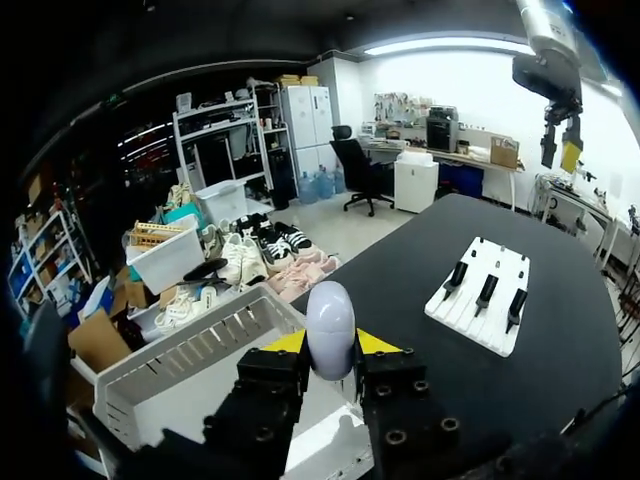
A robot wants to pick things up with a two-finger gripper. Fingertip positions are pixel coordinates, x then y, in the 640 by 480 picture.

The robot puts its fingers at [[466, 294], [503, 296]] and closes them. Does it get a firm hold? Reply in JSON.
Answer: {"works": true}

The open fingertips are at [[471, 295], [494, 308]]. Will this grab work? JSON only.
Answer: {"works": true}

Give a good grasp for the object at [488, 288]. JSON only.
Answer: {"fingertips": [[472, 295], [493, 305]]}

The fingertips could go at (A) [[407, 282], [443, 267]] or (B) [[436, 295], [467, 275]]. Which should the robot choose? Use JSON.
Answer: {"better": "B", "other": "misses"}

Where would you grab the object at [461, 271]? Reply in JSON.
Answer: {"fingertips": [[443, 280], [464, 290]]}

